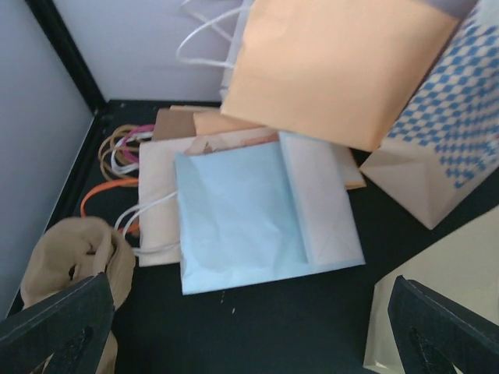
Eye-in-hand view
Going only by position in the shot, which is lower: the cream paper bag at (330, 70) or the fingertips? the fingertips
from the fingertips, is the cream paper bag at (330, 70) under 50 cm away yes
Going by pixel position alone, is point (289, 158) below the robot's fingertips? no
